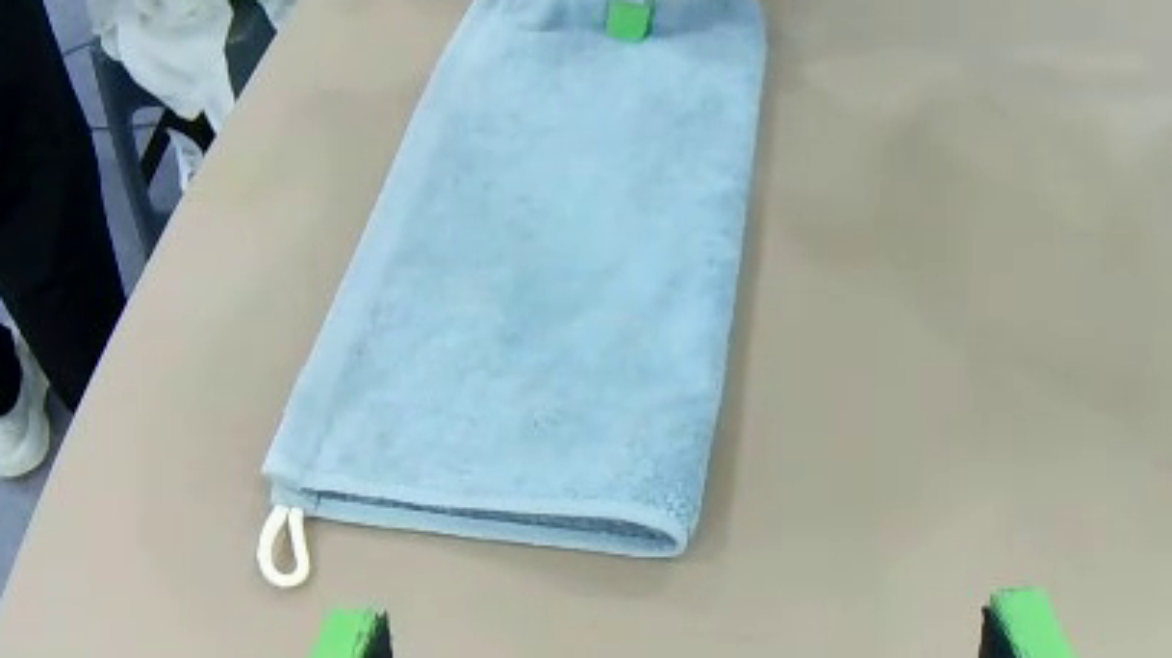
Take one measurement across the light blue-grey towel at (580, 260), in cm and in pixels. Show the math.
Physical span ~ 17.4 cm
Opposite edges: (366, 231), (734, 282)
Apparent span = sqrt((734 - 366)**2 + (282 - 231)**2) = 372 px
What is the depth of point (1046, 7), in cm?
60.9
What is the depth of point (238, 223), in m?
0.483
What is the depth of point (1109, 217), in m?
0.502
